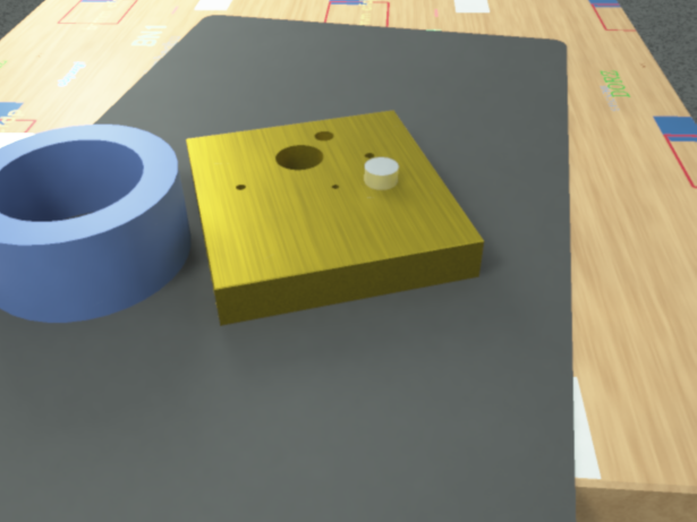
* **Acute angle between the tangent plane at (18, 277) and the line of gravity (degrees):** 0
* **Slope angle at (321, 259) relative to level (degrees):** 0
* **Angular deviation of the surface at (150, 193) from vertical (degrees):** 90
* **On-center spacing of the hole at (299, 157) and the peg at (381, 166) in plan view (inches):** 2.1
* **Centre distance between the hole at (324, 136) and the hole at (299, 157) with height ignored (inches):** 1.1
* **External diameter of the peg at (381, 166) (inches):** 0.7
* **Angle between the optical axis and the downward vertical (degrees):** 50
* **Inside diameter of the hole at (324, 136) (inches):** 0.5
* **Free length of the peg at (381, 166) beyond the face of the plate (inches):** 0.4
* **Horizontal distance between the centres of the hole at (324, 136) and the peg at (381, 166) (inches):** 2.4
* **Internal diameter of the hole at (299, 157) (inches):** 1.1
